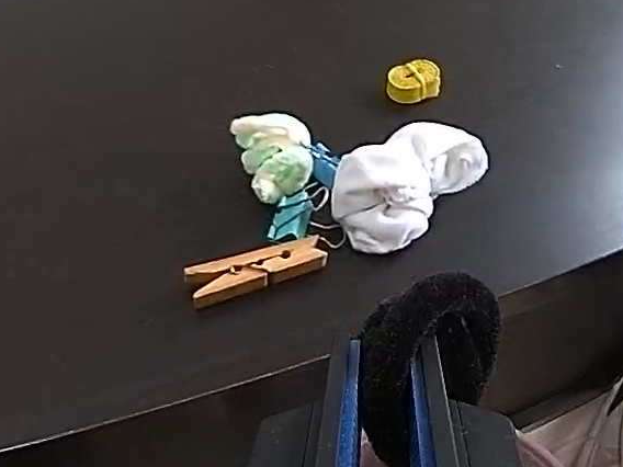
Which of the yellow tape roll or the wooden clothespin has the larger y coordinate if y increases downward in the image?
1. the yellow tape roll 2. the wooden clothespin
2. the wooden clothespin
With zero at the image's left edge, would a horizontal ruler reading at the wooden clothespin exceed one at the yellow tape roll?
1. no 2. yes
1. no
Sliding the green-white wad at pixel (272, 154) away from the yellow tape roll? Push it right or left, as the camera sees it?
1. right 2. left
2. left
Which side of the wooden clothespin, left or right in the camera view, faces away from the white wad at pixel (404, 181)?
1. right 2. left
2. left
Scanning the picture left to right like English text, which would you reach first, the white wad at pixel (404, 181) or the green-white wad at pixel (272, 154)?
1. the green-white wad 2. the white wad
1. the green-white wad
